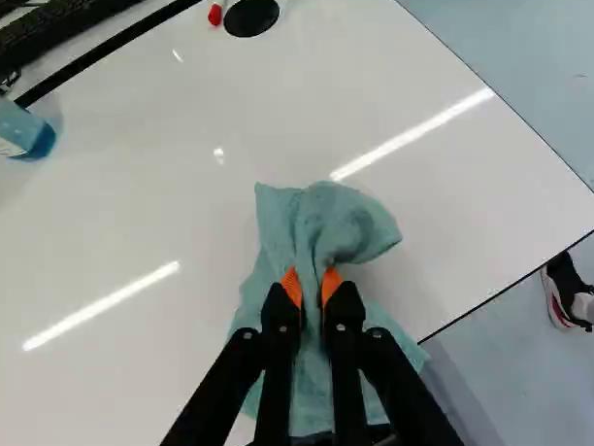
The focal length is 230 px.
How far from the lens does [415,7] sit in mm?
1268

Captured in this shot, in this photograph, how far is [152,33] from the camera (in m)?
0.404

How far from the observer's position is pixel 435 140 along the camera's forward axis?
270 millimetres

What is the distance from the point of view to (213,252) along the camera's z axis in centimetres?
27.4

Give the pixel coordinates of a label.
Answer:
(5, 145)

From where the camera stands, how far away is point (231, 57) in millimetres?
360

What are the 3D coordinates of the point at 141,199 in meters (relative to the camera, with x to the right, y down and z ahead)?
(-0.201, -0.030, 0.312)

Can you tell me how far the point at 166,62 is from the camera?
14.90 inches

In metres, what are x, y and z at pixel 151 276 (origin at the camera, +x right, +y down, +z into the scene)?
(-0.170, 0.063, 0.277)

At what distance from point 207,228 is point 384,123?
0.252 m

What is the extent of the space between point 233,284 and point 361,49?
35.5 centimetres

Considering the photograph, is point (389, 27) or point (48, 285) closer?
point (48, 285)

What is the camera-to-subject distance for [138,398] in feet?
0.779

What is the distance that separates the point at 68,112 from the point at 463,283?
602mm

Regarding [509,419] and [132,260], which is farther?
[509,419]

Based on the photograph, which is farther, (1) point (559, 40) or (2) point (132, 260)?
(1) point (559, 40)

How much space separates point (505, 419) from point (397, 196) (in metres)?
1.101

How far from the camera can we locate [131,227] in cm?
30.1
